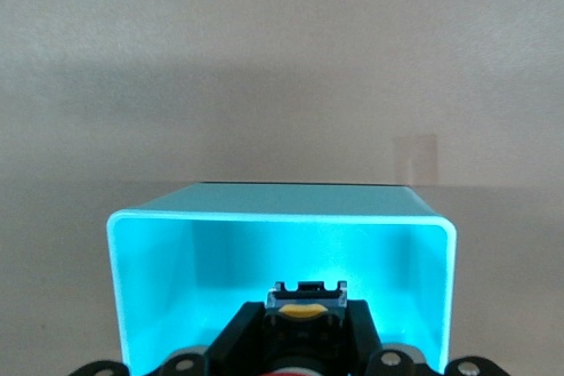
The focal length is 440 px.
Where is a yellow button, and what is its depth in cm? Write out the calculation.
Location: (291, 310)
Edges: (280, 312), (327, 310)
Apparent size = sqrt((327 - 280)**2 + (312 - 310)**2) = 47 px
Actual size ~ 1.6 cm
Distance from the camera = focal length * actual size / apparent size = 440 * 1.6 / 47 = 15.0 cm
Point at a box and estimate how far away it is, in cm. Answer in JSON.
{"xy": [200, 250], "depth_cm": 26.4}
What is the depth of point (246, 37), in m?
0.24
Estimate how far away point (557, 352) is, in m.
0.27
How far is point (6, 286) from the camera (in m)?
0.28
